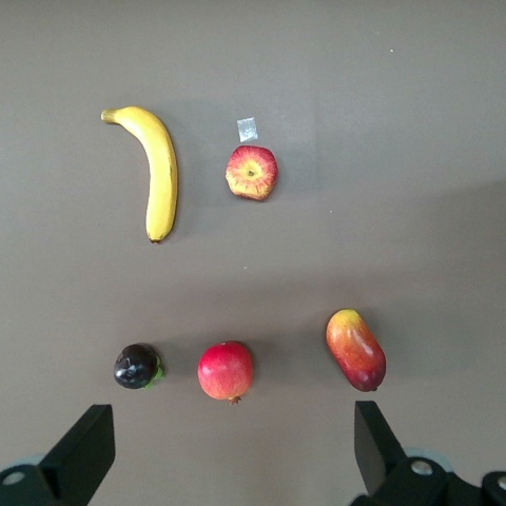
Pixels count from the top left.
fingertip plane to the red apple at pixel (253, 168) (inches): 14.4
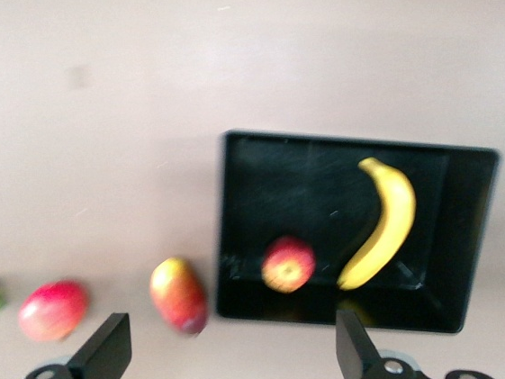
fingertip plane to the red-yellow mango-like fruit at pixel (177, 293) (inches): 12.5
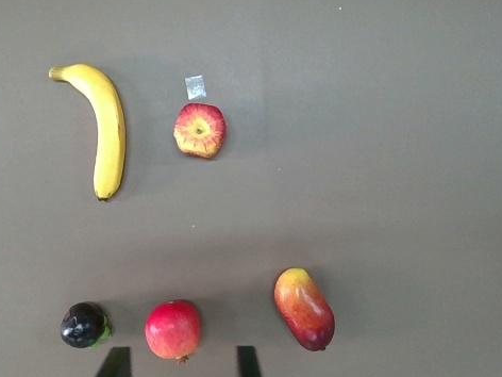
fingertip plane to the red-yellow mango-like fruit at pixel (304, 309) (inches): 14.7
